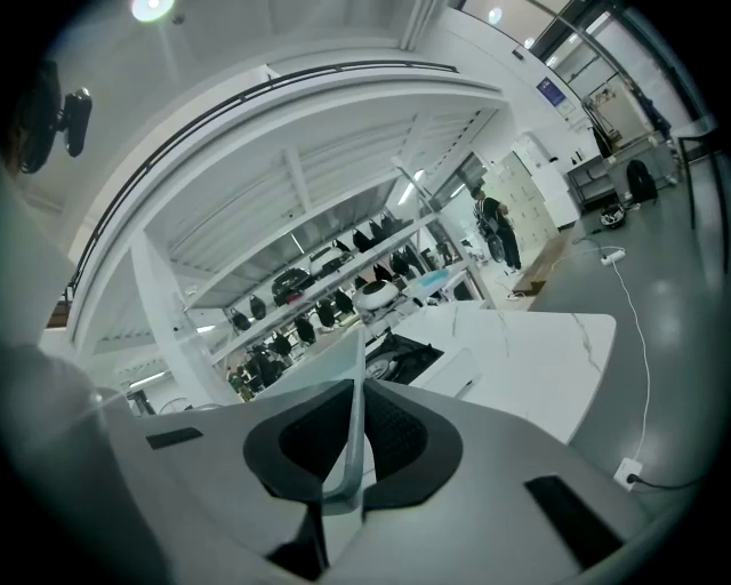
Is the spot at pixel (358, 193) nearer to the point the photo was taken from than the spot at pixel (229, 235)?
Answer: yes
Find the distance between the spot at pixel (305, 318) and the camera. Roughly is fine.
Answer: 160 cm
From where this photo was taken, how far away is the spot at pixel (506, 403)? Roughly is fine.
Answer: 18 cm
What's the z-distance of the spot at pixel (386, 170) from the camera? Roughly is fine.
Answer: 289 cm
